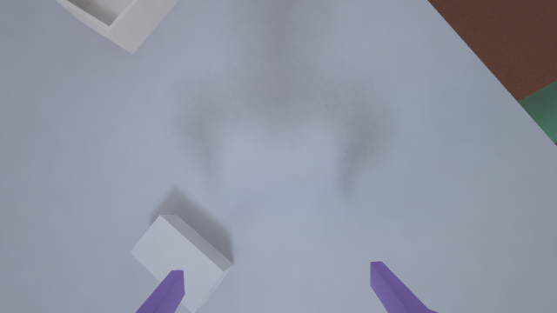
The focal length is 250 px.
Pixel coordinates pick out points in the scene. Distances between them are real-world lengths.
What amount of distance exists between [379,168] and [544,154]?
13.6 centimetres

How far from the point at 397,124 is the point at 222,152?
0.166 metres

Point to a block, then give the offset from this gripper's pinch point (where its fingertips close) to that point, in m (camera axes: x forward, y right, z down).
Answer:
(185, 254), offset (0.046, -0.071, 0.004)

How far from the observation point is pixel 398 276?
197mm

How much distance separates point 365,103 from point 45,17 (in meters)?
0.392

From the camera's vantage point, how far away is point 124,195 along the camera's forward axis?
0.236 meters

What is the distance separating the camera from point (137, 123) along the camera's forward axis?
0.833 feet

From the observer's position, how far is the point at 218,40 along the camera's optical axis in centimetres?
26.8

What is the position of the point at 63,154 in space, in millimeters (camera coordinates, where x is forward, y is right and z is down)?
(254, -221, -2)

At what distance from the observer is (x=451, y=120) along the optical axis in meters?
0.223

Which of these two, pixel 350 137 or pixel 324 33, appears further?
pixel 324 33

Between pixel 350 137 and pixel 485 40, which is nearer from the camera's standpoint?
pixel 350 137

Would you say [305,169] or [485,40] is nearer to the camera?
[305,169]

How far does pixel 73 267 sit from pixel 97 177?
3.26 inches

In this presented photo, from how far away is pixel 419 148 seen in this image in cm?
21.9

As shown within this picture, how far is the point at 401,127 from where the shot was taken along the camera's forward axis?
226 mm

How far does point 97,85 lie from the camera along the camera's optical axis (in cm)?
27.0

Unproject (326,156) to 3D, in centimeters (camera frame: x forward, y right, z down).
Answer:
(22.6, 4.4, 0.0)
